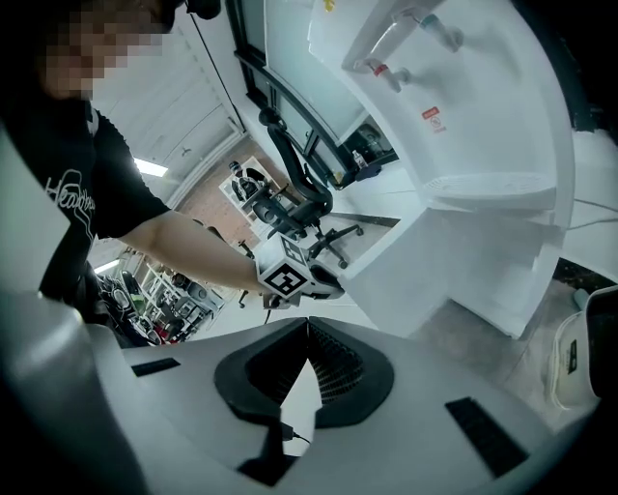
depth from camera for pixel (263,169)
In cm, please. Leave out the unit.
312.1
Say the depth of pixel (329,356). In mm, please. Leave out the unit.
78
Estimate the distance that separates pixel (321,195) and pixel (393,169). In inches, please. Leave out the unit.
19.3
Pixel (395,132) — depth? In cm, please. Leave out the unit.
21.6
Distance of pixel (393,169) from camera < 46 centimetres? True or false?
false
